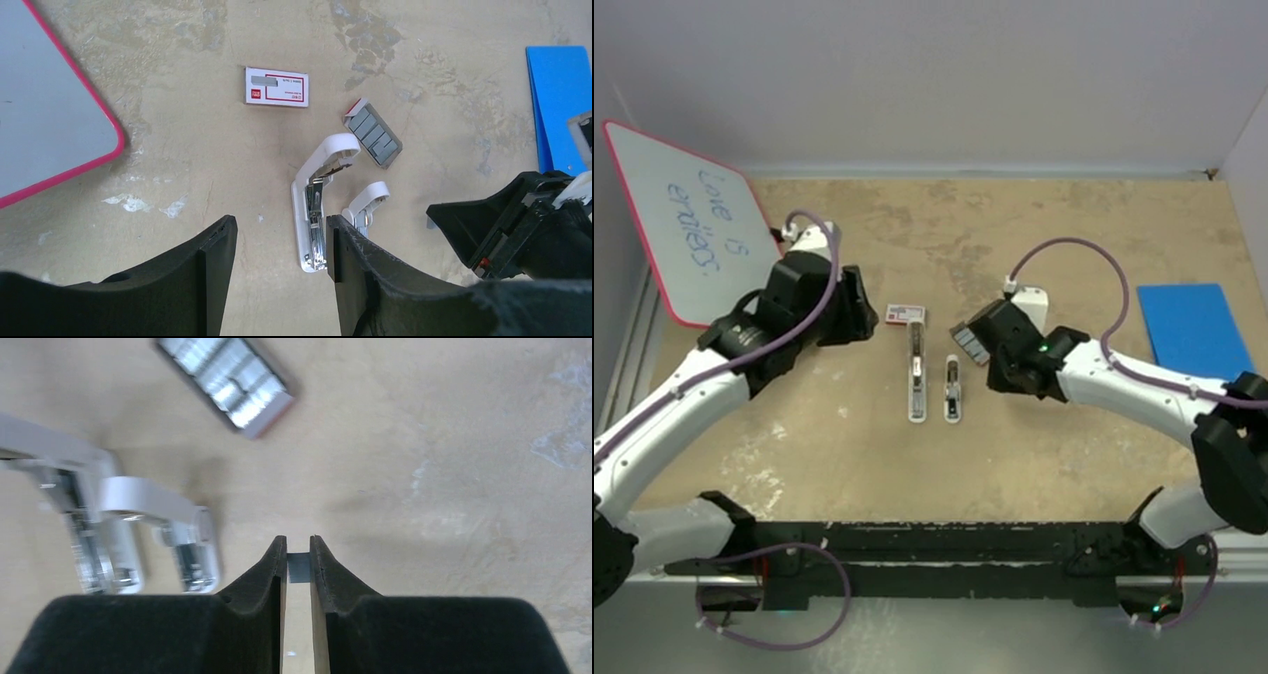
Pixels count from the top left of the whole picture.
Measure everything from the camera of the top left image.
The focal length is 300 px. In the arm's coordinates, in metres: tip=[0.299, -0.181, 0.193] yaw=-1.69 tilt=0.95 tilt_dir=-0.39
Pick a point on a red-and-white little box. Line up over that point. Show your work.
Red-and-white little box: pixel (276, 87)
Where the gripper would land: (234, 206)
Offset right in the image: about 0.040 m
Offset up in the image: about 0.125 m
Image right, in the arm's axes = (cos(yaw), sin(yaw)) = (cos(-1.69), sin(-1.69)) = (-0.119, -0.993)
Image up, in the arm's axes = (-sin(yaw), cos(yaw)) = (0.993, -0.119)
Move = offset right * image right + offset up * image up = 0.040 * (-0.119, -0.993) + 0.125 * (0.993, -0.119) = (0.119, -0.055) m
Target = tip + move = (0.299, -0.181) + (0.119, -0.055) = (0.418, -0.236) m
Distance to move = sqrt(0.119^2 + (-0.055)^2) = 0.131 m
Lined up to begin with (within 0.02 m)? 0.131 >= 0.02, so no
